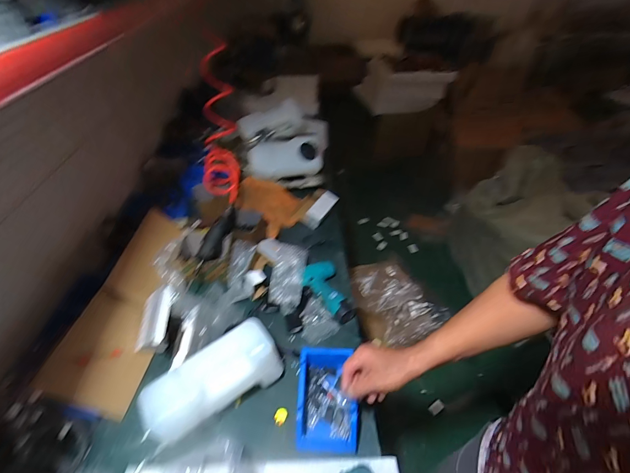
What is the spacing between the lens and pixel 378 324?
1.456 m

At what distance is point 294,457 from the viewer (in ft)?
1.990

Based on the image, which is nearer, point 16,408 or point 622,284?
point 622,284

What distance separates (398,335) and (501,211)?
2.847 ft

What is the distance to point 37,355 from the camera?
68.3cm

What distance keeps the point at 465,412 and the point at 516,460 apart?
1.205 meters

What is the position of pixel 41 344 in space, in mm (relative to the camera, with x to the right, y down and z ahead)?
(-611, 242, 698)

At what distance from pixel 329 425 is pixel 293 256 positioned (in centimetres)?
42.9

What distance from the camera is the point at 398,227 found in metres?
2.251

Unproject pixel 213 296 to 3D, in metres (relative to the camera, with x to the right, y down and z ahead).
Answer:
(-0.260, 0.152, 0.802)

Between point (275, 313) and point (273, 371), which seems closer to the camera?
point (273, 371)

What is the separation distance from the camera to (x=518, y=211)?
1536 millimetres

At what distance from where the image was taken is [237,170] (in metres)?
1.081

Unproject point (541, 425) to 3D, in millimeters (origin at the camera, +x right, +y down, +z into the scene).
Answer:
(193, 161, 268)

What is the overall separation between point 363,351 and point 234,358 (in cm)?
25.7

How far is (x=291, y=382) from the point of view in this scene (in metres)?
0.705

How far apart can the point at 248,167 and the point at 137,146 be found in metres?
0.427

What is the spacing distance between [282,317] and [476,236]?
1.634 metres

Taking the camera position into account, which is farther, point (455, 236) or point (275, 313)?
point (455, 236)

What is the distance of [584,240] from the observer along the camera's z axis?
0.311 m

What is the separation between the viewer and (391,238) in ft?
7.146

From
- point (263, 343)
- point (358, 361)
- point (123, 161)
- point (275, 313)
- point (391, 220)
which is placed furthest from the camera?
point (391, 220)

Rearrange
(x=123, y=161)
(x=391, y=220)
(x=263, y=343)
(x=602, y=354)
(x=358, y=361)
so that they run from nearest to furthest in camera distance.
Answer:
(x=602, y=354) → (x=358, y=361) → (x=263, y=343) → (x=123, y=161) → (x=391, y=220)
